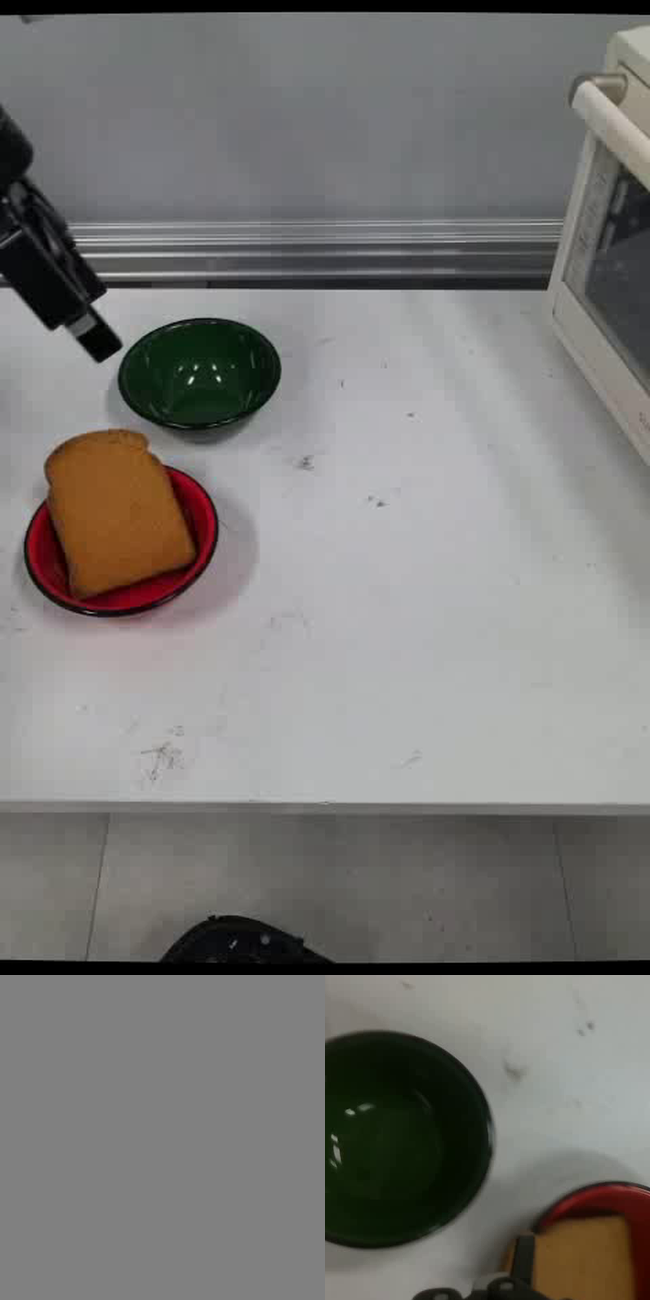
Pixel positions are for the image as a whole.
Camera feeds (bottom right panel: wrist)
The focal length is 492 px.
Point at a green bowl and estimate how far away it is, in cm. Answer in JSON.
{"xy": [380, 1136], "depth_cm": 37.0}
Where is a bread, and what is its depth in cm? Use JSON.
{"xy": [584, 1267], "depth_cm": 33.9}
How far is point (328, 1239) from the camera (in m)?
0.314
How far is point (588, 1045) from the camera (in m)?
0.427
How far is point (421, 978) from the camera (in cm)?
40.2
